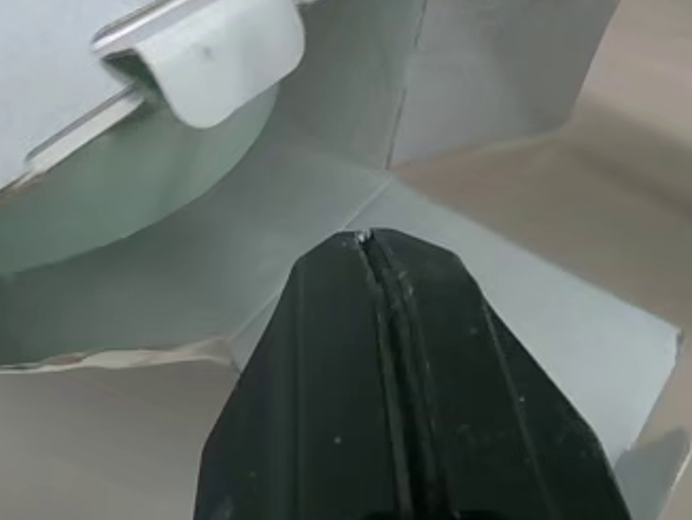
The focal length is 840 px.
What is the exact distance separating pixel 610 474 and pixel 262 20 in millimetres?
88

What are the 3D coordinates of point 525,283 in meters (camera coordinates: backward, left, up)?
(-0.212, -0.045, -0.006)

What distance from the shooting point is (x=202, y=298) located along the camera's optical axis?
193 mm

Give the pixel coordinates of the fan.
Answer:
[73, 215]

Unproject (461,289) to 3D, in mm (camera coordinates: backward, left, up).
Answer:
(-80, -11, -3)

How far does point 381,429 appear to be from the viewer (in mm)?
64

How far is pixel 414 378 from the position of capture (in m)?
0.068

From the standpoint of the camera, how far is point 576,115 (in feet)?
0.855

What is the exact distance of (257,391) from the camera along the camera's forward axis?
7.0 cm

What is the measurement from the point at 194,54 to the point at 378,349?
0.214 ft

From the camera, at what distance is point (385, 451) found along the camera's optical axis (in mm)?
62

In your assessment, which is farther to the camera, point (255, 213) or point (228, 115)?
point (255, 213)

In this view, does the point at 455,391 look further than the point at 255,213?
No

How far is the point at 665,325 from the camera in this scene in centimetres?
20.9

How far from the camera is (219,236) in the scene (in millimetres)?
207

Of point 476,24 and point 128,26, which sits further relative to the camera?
point 476,24

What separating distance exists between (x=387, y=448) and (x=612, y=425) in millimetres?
139

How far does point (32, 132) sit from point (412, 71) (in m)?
0.115
